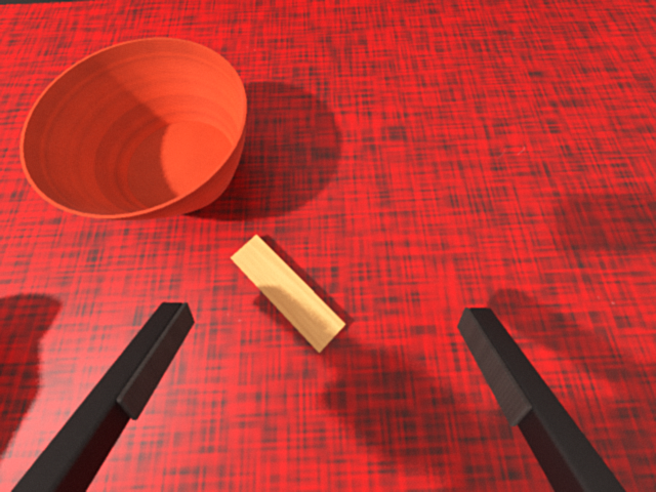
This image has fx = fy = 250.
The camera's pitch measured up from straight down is 17 degrees.
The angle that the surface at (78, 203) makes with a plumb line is 21 degrees.
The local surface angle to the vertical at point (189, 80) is 27 degrees.
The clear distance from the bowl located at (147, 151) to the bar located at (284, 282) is 2.8 cm.
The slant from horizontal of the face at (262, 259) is 0 degrees.
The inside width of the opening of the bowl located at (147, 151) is 9.5 cm.
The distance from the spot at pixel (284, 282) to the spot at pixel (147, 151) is 11.5 cm.
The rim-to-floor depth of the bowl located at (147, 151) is 3.5 cm.
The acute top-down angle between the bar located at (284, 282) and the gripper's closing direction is 43 degrees.
